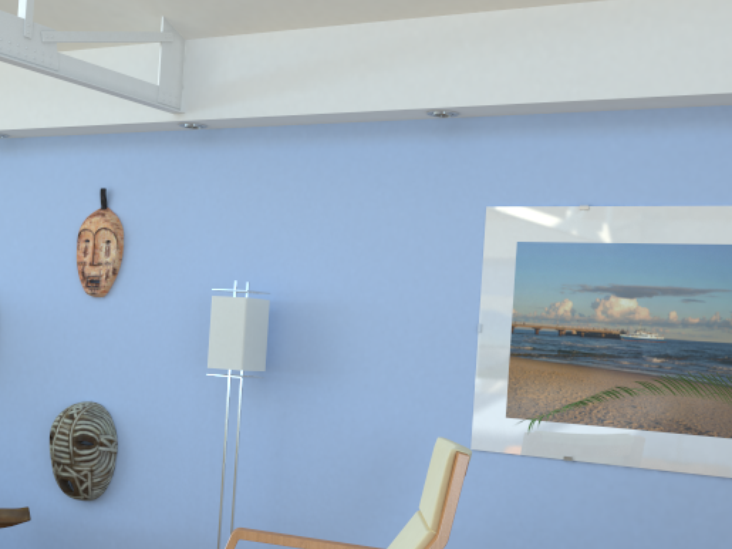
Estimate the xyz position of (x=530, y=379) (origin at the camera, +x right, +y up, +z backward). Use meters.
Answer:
(0.62, -0.39, -4.78)

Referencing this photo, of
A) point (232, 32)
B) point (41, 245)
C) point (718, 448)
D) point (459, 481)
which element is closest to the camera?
point (459, 481)

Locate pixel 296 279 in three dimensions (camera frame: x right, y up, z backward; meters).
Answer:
(-0.30, -0.02, -5.32)

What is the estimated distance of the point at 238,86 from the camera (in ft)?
17.4

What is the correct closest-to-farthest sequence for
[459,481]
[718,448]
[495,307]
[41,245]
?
[459,481] < [718,448] < [495,307] < [41,245]

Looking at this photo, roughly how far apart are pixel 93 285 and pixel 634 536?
8.90ft

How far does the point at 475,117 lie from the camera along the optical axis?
499 cm

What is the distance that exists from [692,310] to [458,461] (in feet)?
3.82

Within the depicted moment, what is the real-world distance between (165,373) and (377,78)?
1655 mm

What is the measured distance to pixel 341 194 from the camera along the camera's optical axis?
5.25 metres

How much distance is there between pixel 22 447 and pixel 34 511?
0.32 meters

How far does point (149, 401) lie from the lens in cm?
564

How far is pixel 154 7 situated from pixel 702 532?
2991 millimetres

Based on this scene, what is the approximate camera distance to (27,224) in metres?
6.09

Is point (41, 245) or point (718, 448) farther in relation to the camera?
point (41, 245)

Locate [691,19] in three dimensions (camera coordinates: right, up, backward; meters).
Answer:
(1.10, 0.86, -4.41)

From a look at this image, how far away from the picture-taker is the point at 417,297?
5.05 metres

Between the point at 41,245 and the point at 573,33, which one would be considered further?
the point at 41,245

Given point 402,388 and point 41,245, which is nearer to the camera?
point 402,388

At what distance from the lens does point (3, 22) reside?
14.8ft

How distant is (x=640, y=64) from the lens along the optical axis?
14.7 feet

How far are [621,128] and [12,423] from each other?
3229mm

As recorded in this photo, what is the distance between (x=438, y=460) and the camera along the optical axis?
14.2 ft
